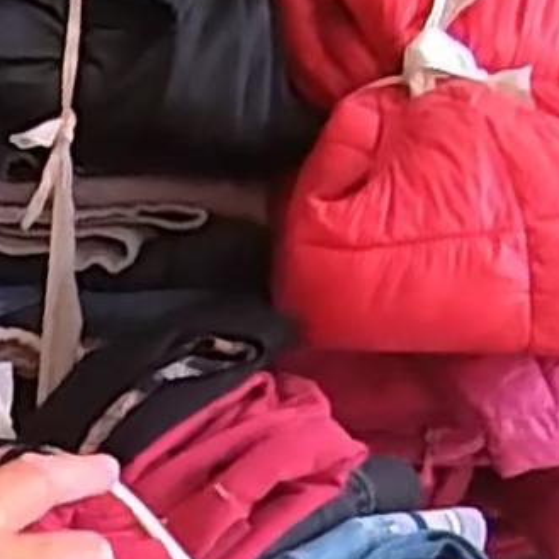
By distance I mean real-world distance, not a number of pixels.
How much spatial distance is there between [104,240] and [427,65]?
0.198 meters

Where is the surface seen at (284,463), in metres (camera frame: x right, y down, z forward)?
(0.002, 0.070, 0.435)

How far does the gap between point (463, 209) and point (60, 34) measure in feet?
0.701

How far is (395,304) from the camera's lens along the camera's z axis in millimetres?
538

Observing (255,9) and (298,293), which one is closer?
(298,293)

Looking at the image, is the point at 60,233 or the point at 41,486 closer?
the point at 41,486

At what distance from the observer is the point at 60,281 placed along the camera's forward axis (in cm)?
61.9

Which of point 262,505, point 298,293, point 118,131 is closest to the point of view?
point 262,505

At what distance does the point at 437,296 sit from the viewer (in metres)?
0.538

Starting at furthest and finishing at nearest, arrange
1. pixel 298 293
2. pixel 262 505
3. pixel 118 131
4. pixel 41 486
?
pixel 118 131 > pixel 298 293 > pixel 262 505 > pixel 41 486

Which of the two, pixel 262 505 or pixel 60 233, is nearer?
pixel 262 505

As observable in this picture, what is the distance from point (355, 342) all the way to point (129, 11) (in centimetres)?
19.5

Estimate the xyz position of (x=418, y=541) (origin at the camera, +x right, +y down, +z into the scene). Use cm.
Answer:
(5.5, 10.3, 44.8)

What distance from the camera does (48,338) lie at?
24.71 inches

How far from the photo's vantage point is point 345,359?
578mm

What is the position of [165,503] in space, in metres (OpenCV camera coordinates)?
(-0.044, 0.086, 0.439)

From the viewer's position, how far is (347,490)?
46.4cm

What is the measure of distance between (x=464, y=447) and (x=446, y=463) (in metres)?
0.017

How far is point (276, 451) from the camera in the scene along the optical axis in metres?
0.440

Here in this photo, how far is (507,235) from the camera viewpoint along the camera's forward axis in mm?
546

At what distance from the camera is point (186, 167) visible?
0.630 m

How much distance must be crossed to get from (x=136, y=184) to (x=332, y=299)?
148mm

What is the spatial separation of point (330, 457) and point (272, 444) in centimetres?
2.4
